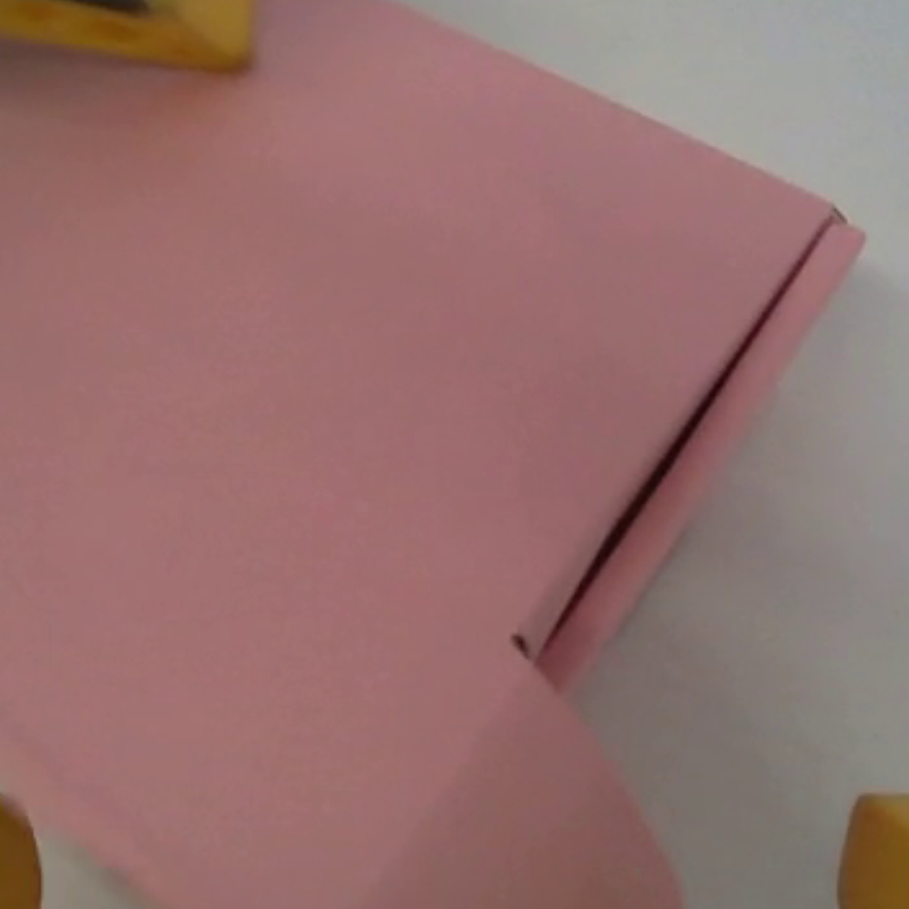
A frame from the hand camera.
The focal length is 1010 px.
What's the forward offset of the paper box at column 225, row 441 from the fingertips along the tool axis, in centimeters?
The paper box at column 225, row 441 is 5 centimeters ahead.
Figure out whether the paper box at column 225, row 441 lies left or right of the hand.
Going by the photo, left.
